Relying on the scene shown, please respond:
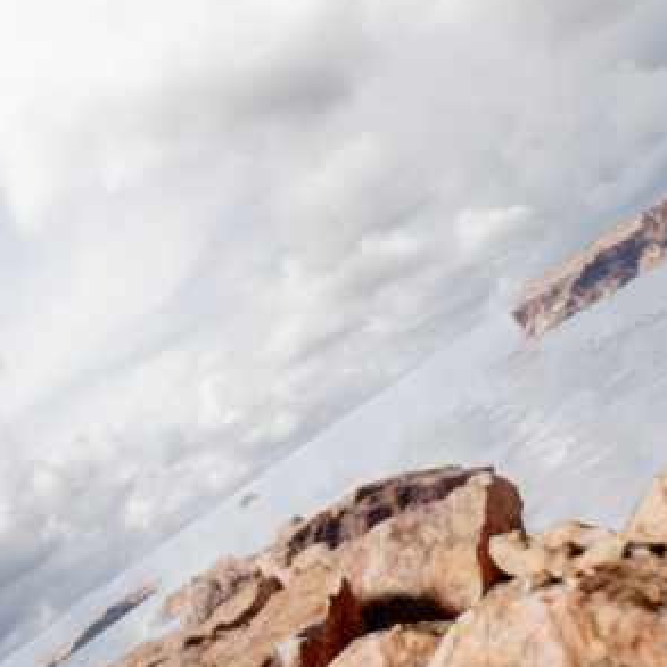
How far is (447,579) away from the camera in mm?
75094

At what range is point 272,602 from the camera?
73109 mm

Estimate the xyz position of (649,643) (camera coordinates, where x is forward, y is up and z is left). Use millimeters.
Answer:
(24325, -9398, -9216)

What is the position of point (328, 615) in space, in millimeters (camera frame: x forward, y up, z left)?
(61520, -23332, 1096)

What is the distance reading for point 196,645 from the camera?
79.3 meters

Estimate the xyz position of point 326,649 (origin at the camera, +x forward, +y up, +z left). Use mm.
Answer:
(57086, -24251, 1194)

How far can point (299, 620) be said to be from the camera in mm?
65684

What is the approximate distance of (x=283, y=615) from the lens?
228 ft

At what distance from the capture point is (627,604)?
1004 inches

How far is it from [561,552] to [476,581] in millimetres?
9596

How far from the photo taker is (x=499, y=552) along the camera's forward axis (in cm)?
7192

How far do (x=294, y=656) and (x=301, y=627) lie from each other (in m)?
6.17

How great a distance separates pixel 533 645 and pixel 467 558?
50.4 m

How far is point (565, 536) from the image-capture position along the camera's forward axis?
70109mm

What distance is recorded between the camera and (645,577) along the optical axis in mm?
26644
